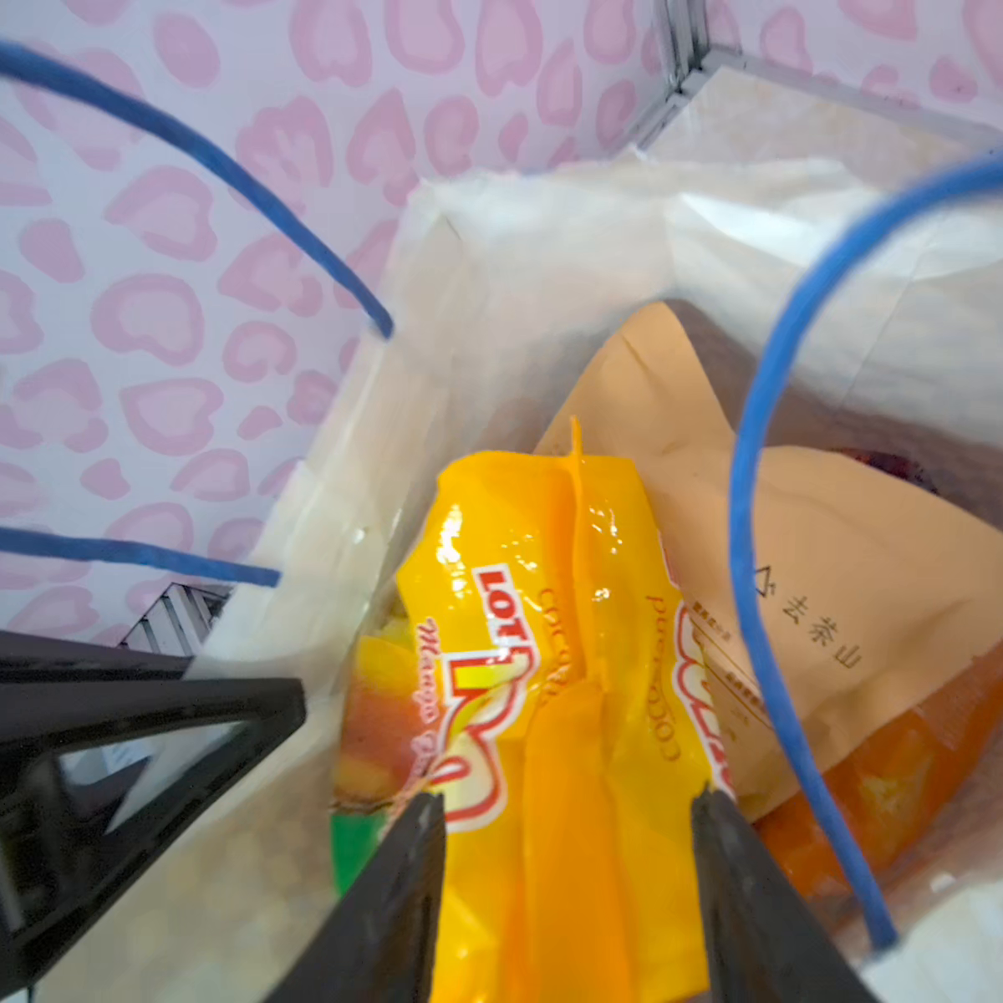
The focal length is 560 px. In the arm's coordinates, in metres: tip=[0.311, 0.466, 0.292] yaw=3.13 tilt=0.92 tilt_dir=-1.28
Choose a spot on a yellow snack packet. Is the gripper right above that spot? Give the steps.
Yellow snack packet: at (577, 743)
Where the gripper would land: (603, 812)
Error right in the image ≈ -0.006 m
Error up in the image ≈ 0.013 m
Image right, in the arm's axes = (cos(yaw), sin(yaw)) = (cos(3.13), sin(3.13)) = (-1.000, 0.012)
Image up, in the arm's axes = (-sin(yaw), cos(yaw)) = (-0.012, -1.000)
Move = error right × image right + error up × image up = -0.006 × (-1.000, 0.012) + 0.013 × (-0.012, -1.000) = (0.006, -0.013) m
Target = tip + move = (0.311, 0.466) + (0.006, -0.013) = (0.317, 0.453) m
Distance to move = √(0.006² + (-0.013)²) = 0.014 m
Lined up (within 0.02 m)? 0.014 < 0.02, so yes
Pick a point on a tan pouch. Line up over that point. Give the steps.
Tan pouch: at (894, 587)
Where the gripper would land: (603, 812)
Error right in the image ≈ 0.069 m
Error up in the image ≈ 0.050 m
Image right, in the arm's axes = (cos(yaw), sin(yaw)) = (cos(3.13), sin(3.13)) = (-1.000, 0.012)
Image up, in the arm's axes = (-sin(yaw), cos(yaw)) = (-0.012, -1.000)
Move = error right × image right + error up × image up = 0.069 × (-1.000, 0.012) + 0.050 × (-0.012, -1.000) = (-0.070, -0.049) m
Target = tip + move = (0.311, 0.466) + (-0.070, -0.049) = (0.241, 0.417) m
Distance to move = √((-0.070)² + (-0.049)²) = 0.085 m
Already lined up (within 0.02 m)? 0.085 ≥ 0.02, so no
